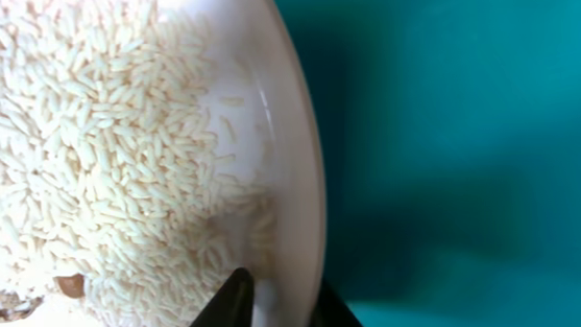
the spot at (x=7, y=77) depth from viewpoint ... 8.0 centimetres
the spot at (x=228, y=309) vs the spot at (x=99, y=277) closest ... The spot at (x=228, y=309)
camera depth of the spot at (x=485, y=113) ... 8.2 centimetres
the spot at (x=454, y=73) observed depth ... 8.0 centimetres
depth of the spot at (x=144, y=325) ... 9.6 centimetres
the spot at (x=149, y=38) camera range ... 8.0 centimetres
